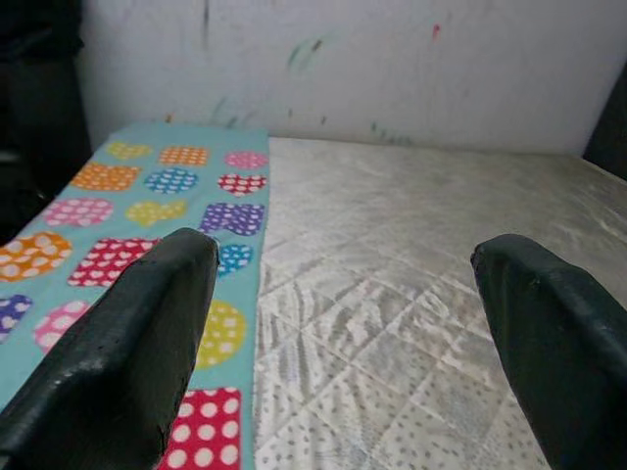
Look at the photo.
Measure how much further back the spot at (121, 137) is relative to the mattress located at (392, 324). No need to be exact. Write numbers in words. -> Five hundred thirty-eight millimetres
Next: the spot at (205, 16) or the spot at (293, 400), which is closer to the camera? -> The spot at (293, 400)
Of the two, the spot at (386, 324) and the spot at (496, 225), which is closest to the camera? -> The spot at (386, 324)
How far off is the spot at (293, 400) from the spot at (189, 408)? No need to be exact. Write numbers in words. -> One hundred twenty-nine millimetres
